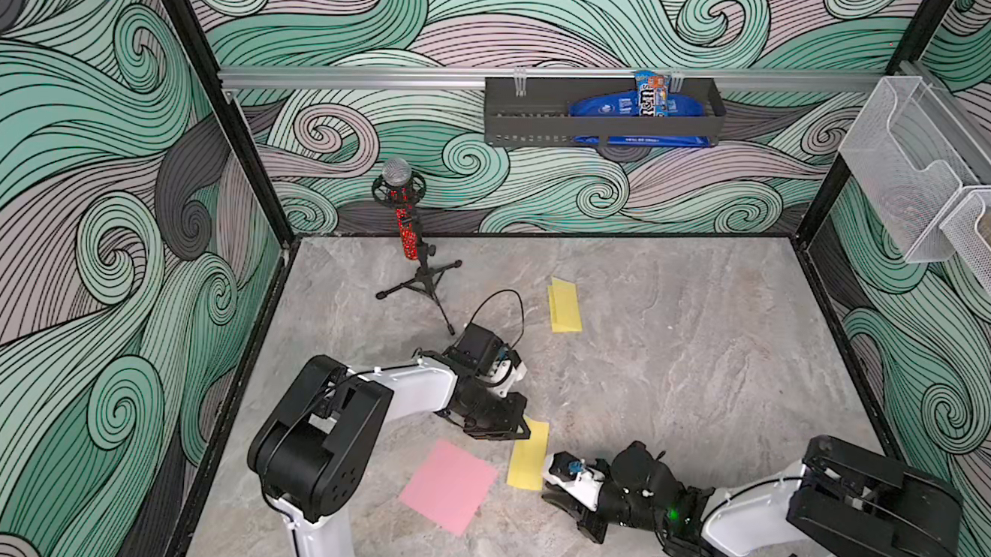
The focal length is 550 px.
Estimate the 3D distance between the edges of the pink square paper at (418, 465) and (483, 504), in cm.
12.4
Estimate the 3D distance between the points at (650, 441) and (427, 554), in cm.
39.9
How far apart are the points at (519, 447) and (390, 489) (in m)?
0.22
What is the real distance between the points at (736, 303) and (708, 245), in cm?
17.3
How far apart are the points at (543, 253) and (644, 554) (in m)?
0.63
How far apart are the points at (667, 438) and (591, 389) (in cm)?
15.3
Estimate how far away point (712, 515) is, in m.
0.63
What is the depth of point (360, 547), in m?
0.82
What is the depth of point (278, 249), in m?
1.27
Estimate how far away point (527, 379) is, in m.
1.00
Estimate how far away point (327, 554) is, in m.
0.57
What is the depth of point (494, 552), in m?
0.81
